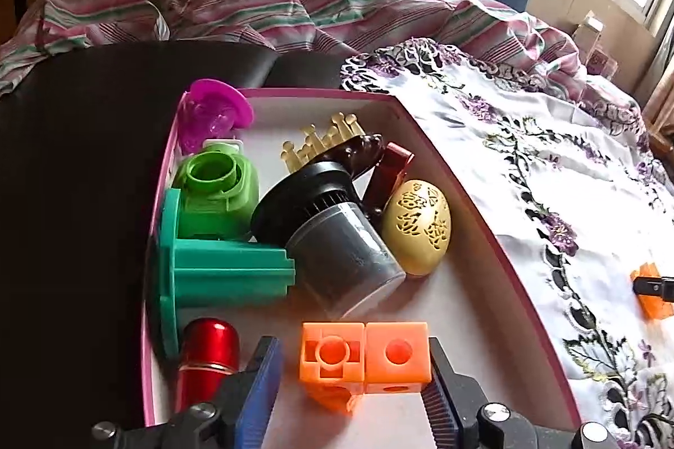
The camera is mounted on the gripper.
ok so the yellow egg and the striped cloth located at (386, 2), which one is further away from the camera in this shot Answer: striped cloth
How wide is the yellow egg, so I know how far to open the claw (centimeters)? Just the number. Answer: 4.1
distance the striped cloth located at (386, 2) and the yellow egg located at (414, 230)
Answer in centimeters. Just the number. Answer: 63.3
